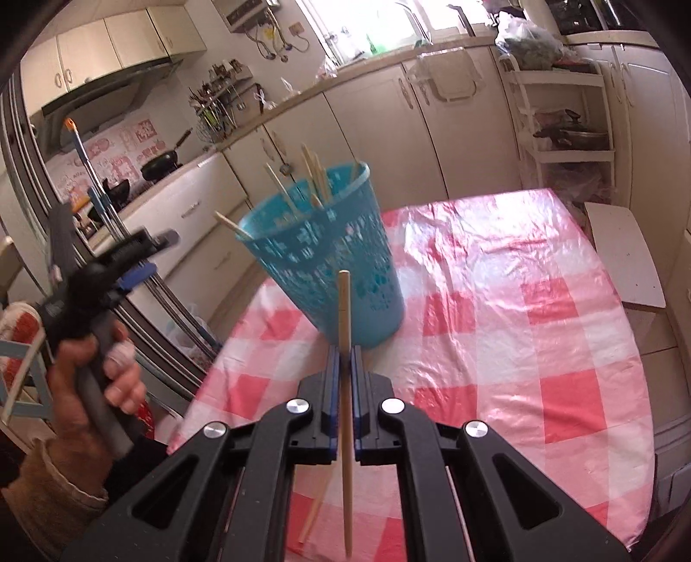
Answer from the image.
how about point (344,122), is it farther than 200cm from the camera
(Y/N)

N

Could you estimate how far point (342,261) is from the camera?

Around 19.9cm.

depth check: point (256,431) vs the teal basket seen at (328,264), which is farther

I think the teal basket seen at (328,264).

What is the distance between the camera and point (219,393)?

Approximately 30.0cm.

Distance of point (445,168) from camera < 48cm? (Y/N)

N

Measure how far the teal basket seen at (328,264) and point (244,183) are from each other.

Around 147.3cm, point to point.

